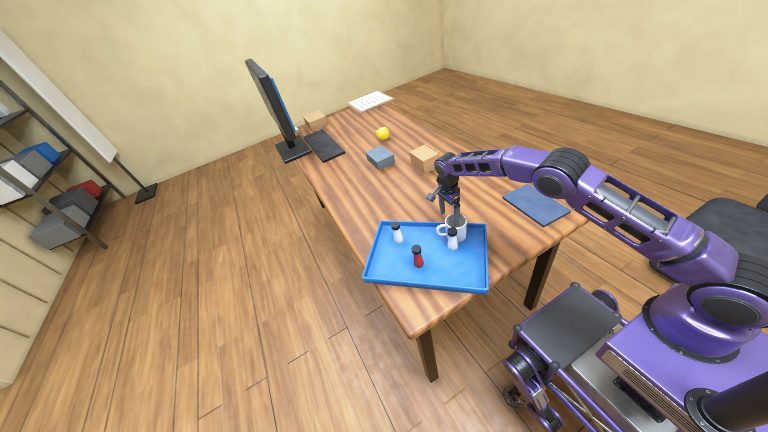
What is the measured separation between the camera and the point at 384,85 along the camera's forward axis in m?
4.515

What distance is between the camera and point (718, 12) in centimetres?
201.6

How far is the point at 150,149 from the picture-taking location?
3.490 m

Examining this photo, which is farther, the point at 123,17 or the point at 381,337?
the point at 123,17

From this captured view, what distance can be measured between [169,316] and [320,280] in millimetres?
1165

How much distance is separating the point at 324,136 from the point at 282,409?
168.5 cm

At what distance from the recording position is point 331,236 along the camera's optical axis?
232.2 centimetres

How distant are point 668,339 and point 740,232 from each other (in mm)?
1276

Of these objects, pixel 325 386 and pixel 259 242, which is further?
pixel 259 242

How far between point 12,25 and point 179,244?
2.479 meters

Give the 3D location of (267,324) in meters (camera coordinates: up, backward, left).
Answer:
(-0.725, -1.832, 0.779)

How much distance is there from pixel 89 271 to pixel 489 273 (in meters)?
3.603

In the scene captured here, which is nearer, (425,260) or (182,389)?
(425,260)

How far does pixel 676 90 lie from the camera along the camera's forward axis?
2403 mm

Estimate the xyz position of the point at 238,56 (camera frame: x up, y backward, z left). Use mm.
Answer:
(1985, -3410, 1810)

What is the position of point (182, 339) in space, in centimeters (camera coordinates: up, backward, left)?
(-84.5, -187.6, 137.9)

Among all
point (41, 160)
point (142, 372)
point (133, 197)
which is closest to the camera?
point (142, 372)

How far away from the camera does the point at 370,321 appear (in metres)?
1.707

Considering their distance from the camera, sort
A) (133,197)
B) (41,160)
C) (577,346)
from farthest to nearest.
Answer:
(133,197) > (41,160) > (577,346)

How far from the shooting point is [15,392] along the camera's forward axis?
1.830m

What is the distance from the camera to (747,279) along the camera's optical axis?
1.539 feet

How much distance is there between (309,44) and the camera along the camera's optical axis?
370.1 centimetres

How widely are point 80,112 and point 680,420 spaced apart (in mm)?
4830
